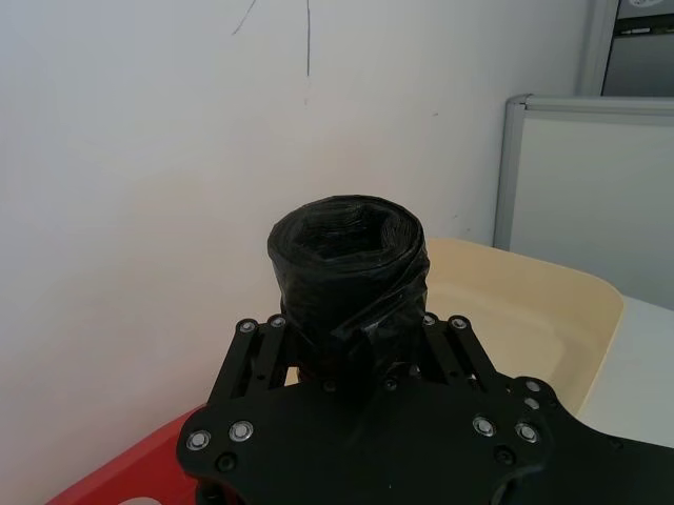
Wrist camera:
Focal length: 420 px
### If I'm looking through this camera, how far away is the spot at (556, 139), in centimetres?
The camera is 73.4 centimetres from the spot at (556, 139).

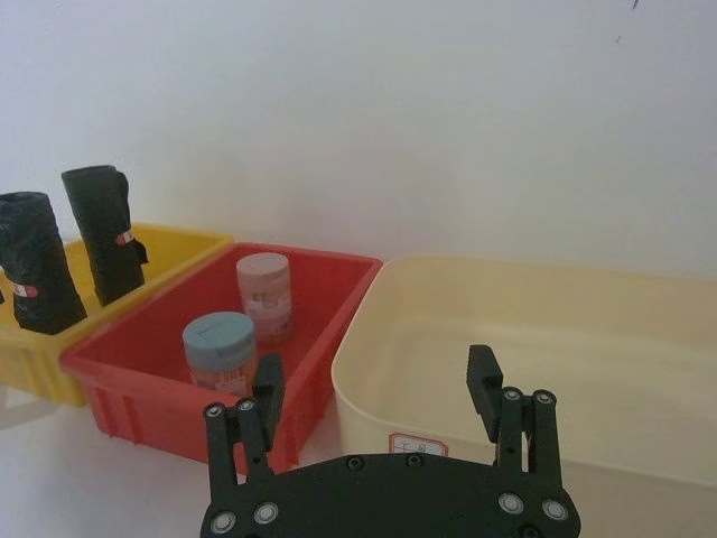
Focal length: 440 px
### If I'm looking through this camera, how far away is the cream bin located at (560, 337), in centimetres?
The camera is 43.5 centimetres from the cream bin located at (560, 337).

